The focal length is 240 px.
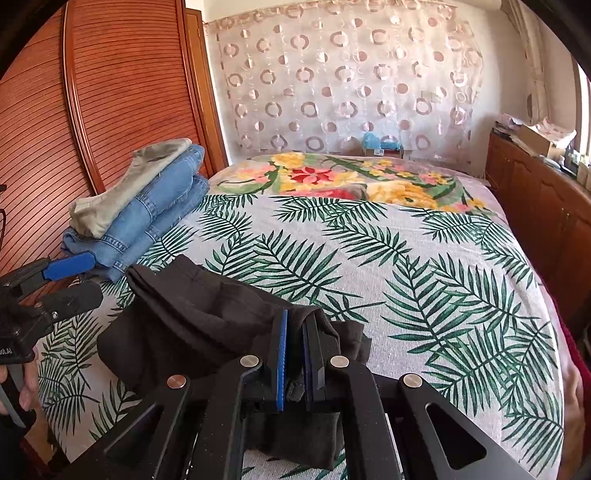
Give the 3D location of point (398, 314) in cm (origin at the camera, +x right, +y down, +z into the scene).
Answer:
(8.6, 6.1, 18.3)

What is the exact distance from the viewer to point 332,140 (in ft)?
6.180

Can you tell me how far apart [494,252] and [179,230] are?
434 mm

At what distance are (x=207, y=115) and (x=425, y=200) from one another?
188.7cm

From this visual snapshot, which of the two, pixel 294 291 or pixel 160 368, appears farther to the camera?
pixel 294 291

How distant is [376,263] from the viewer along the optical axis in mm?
235

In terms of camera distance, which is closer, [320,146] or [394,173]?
[394,173]

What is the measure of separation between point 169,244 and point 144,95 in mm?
902

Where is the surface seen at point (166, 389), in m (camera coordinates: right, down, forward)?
(-0.042, 0.047, 0.060)

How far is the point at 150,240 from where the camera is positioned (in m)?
0.312

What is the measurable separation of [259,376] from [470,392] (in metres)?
0.156

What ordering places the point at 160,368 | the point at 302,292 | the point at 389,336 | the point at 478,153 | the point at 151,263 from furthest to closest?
the point at 478,153
the point at 151,263
the point at 302,292
the point at 389,336
the point at 160,368

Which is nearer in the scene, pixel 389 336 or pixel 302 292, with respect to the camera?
pixel 389 336

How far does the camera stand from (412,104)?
58.80 inches

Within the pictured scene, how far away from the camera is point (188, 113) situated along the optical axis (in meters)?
1.036

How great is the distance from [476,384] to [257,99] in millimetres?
2210

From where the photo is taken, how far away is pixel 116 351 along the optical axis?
0.445 feet

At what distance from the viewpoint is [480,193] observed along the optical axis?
96.7 cm

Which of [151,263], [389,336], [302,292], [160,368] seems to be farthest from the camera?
[151,263]

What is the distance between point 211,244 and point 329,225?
14.9 centimetres

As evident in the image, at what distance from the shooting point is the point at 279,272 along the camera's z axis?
0.795ft

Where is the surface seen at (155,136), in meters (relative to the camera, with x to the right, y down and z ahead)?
(-0.607, -0.466, 0.875)

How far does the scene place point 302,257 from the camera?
25.6cm
